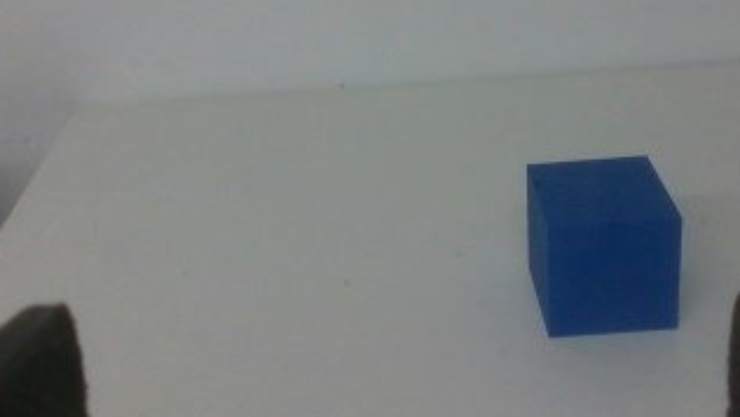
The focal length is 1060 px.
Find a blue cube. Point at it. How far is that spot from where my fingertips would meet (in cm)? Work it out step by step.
Where the fingertips would meet: at (416, 375), depth ~ 11.9 cm
Blue cube: at (603, 247), depth ~ 40.5 cm
Ahead = object depth - fingertip depth = 40.5 - 11.9 = 28.6 cm
Right of the fingertips ~ 8.1 cm
Down from the fingertips ~ 2.5 cm
Total distance = sqrt(ahead**2 + right**2 + down**2) = sqrt(28.6**2 + 8.1**2 + 2.5**2) = 29.8 cm
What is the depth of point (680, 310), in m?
0.432
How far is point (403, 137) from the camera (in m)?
0.599
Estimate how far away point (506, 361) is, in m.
0.412
